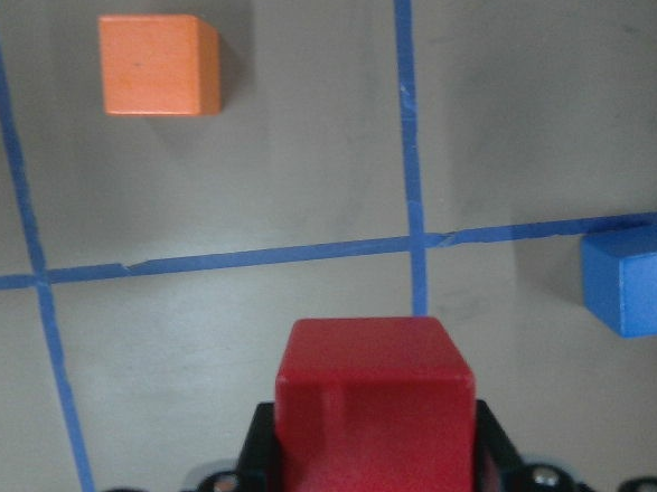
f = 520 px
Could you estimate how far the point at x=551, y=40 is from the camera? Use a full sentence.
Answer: The distance from the camera to the point at x=551, y=40 is 29.9 cm.
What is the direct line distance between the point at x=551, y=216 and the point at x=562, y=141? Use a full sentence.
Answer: Measured in 3D, the distance from the point at x=551, y=216 to the point at x=562, y=141 is 4.6 cm.
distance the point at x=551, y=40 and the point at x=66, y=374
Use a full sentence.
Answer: A string stretched from the point at x=551, y=40 to the point at x=66, y=374 would measure 37.7 cm.
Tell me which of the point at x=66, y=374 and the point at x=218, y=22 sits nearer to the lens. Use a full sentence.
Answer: Of the point at x=218, y=22 and the point at x=66, y=374, the one nearer the lens is the point at x=218, y=22.
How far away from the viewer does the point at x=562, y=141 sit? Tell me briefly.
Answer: The point at x=562, y=141 sits 31.3 cm from the camera.
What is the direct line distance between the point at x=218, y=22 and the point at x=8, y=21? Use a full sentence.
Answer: The Euclidean distance from the point at x=218, y=22 to the point at x=8, y=21 measures 12.4 cm.
